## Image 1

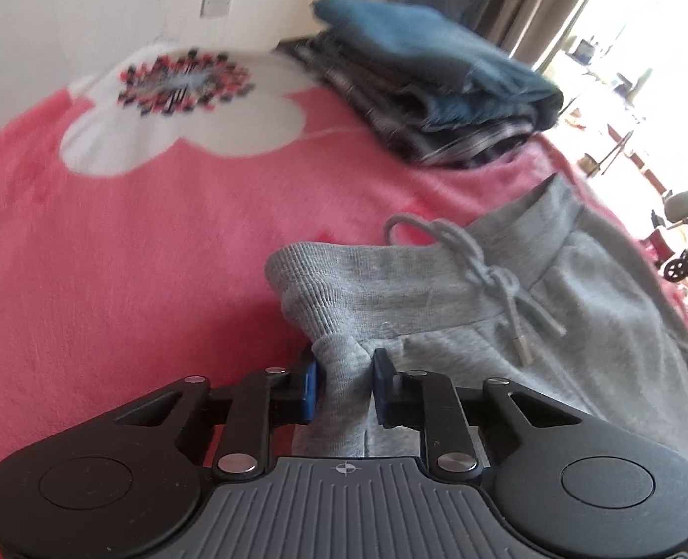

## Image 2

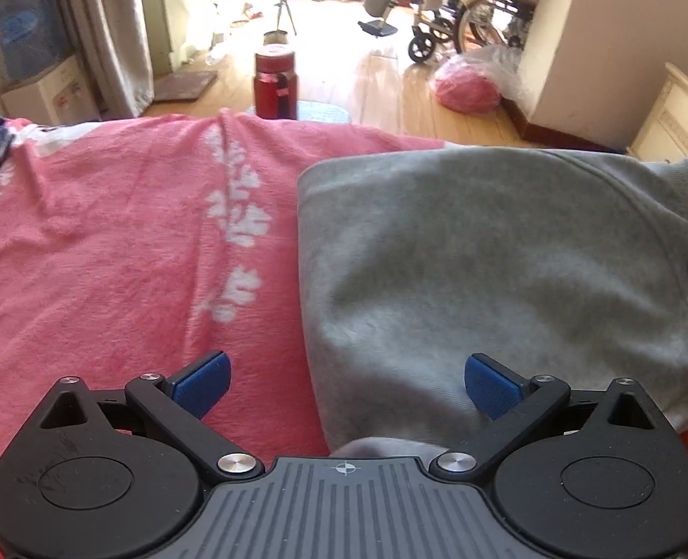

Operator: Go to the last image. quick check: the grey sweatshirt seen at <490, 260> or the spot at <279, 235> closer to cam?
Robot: The grey sweatshirt seen at <490, 260>
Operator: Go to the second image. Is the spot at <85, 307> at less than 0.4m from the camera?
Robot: Yes
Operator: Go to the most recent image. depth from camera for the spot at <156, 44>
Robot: 1.248m
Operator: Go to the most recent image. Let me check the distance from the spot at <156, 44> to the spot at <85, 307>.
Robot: 1.613m
